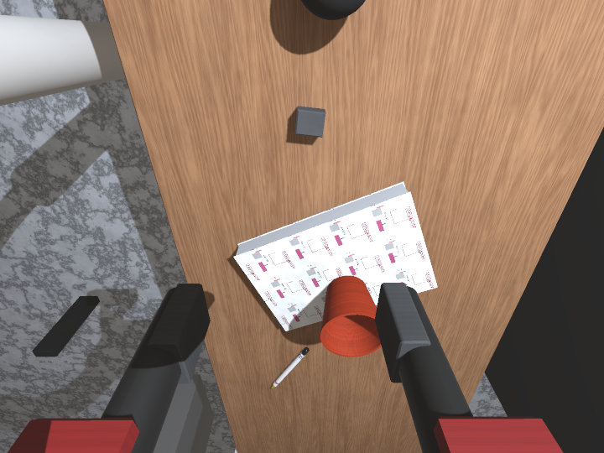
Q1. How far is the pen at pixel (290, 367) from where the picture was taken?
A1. approximately 56.2 cm

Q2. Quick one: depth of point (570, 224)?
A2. approximately 64.0 cm

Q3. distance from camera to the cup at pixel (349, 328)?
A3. approximately 41.2 cm

